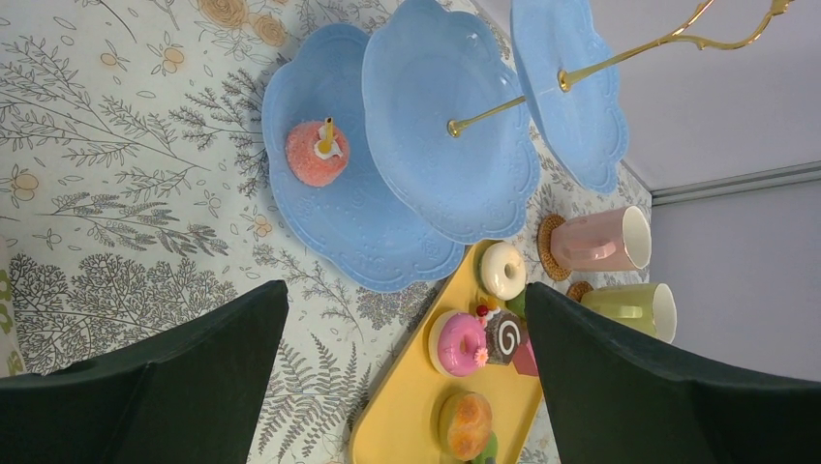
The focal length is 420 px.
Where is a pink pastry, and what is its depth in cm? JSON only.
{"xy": [315, 169], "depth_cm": 34.1}
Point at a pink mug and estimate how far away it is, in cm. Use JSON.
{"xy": [599, 242], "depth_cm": 51.8}
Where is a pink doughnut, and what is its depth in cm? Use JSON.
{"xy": [457, 342], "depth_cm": 41.6}
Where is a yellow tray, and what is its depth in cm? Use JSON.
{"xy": [394, 430], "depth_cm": 39.3}
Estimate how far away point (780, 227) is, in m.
0.754
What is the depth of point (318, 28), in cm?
39.4
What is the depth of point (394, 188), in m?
0.283
